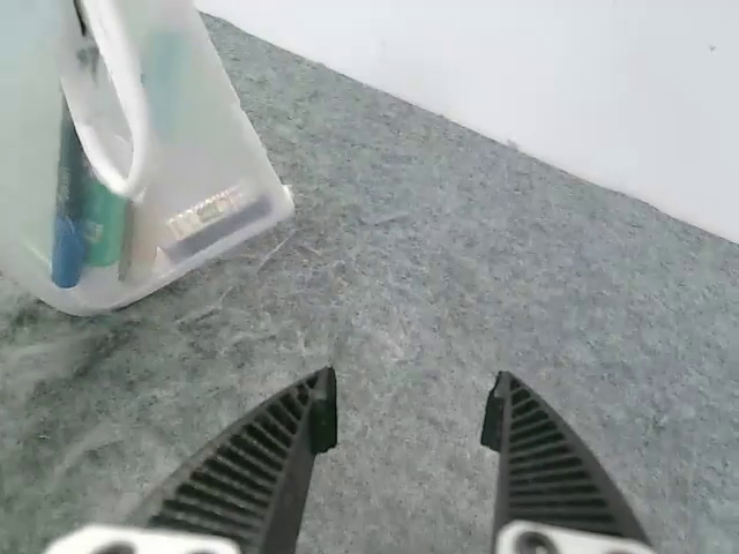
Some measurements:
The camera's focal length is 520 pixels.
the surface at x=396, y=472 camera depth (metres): 0.235
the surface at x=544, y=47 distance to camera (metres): 0.391
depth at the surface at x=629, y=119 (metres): 0.405
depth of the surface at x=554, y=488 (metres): 0.088
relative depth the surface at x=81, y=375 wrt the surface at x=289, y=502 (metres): 0.142
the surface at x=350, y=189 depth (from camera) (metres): 0.343
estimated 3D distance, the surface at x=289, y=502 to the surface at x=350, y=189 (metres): 0.270
